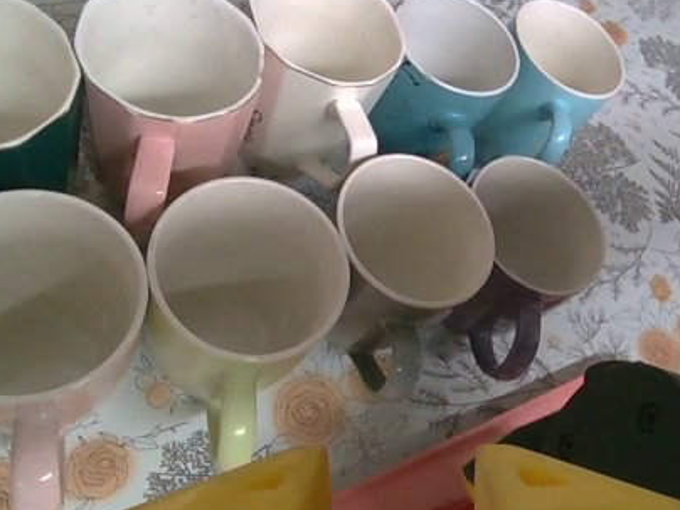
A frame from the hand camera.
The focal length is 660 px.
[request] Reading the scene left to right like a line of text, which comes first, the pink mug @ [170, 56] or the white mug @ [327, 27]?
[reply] The pink mug.
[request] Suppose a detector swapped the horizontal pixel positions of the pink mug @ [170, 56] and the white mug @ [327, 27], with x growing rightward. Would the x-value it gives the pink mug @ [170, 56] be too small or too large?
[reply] Too large.
